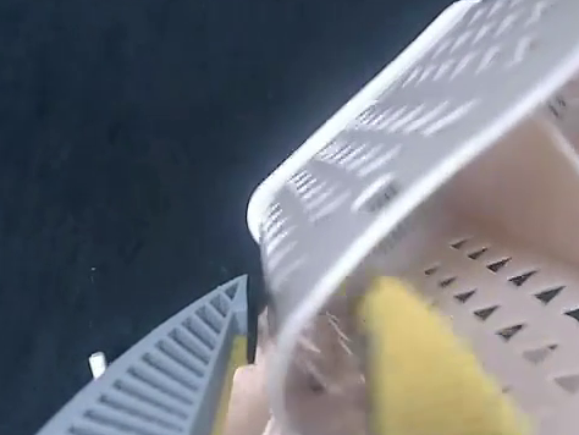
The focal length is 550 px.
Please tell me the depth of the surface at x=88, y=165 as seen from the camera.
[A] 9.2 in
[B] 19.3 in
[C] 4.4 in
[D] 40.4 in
[A]
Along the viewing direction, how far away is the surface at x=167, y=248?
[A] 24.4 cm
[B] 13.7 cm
[A]
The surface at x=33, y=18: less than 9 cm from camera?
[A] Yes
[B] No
[B]
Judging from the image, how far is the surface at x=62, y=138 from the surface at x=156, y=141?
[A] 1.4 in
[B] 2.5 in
[A]
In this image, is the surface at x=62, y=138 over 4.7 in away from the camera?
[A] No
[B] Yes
[B]
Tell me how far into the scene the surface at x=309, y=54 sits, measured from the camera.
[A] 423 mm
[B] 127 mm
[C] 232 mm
[C]
